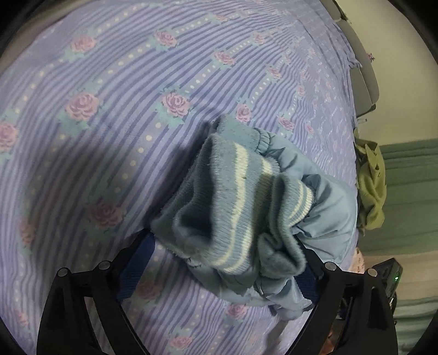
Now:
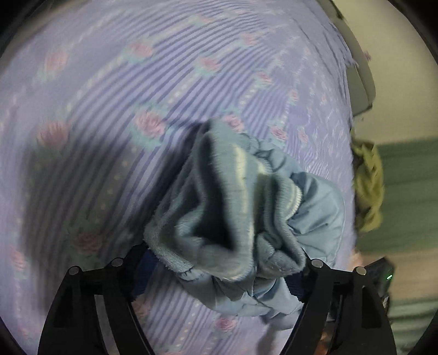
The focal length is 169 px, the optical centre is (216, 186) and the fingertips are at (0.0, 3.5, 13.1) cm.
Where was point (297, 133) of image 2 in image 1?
[304, 125]
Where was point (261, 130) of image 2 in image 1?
[269, 120]
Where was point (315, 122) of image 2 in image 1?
[320, 117]
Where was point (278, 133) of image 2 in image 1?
[285, 123]
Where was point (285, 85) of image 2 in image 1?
[293, 80]
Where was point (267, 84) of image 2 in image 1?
[277, 78]
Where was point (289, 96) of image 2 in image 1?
[296, 91]
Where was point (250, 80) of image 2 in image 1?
[262, 74]
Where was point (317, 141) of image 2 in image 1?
[322, 135]
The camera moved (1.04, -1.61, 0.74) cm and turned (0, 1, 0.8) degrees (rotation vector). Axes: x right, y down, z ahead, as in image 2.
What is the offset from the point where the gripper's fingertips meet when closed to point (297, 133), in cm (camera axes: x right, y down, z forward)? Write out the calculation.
Match in image 1: (304, 125)
Lens distortion: too large to triangulate
Estimated depth: about 19.4 cm
Right of the camera: about 10.6 cm
Down from the camera: about -6.9 cm
From the fingertips = (right, down, depth) - fingertips = (10.6, -6.9, 19.4) - (0.0, 3.5, 13.1) = (10.6, -10.4, 6.3) cm
If I closed now, would that point be between the fingertips? no
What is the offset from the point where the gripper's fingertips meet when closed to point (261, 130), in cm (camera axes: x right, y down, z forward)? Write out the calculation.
Match in image 1: (269, 120)
Lens distortion: too large to triangulate
Estimated depth: about 14.9 cm
Right of the camera: about 4.2 cm
Down from the camera: about -5.2 cm
From the fingertips = (right, down, depth) - fingertips = (4.2, -5.2, 14.9) - (0.0, 3.5, 13.1) = (4.2, -8.7, 1.8) cm
If I closed now, would that point be between the fingertips? no
